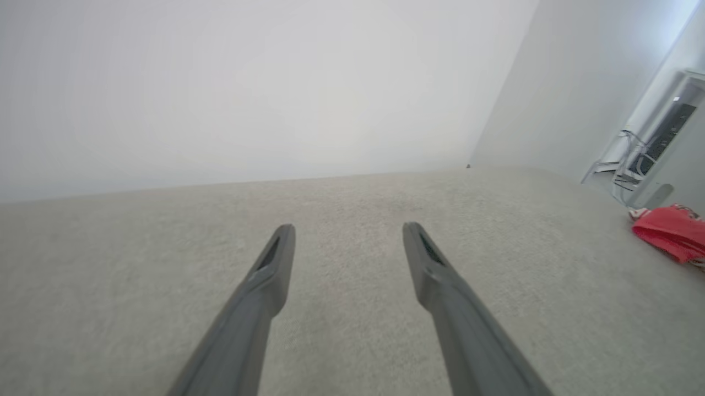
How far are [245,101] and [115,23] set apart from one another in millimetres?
164

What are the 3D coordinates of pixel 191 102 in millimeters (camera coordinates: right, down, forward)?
(-219, -116, 375)

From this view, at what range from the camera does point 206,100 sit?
0.382 m

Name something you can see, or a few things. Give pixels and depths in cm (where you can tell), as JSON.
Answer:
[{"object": "white wall", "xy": [248, 82], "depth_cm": 39.3}, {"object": "garment", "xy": [669, 237]}]

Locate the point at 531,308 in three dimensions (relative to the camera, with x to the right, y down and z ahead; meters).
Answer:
(0.147, 0.100, 0.216)

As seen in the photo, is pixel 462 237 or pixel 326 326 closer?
pixel 326 326

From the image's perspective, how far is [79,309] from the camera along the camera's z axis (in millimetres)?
167

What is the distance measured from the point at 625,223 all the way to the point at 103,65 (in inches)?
28.85

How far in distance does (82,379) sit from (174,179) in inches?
13.11

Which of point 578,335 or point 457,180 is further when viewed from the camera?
point 457,180

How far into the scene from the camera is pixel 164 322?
168mm

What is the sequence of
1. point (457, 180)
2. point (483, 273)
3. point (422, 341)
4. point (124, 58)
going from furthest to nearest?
1. point (457, 180)
2. point (124, 58)
3. point (483, 273)
4. point (422, 341)

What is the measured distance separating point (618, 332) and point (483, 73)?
0.535 metres

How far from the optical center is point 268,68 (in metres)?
0.394

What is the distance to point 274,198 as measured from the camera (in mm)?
306

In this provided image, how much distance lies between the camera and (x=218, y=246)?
0.230 metres

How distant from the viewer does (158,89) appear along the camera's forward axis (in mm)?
349

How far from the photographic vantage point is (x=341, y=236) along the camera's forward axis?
259 millimetres
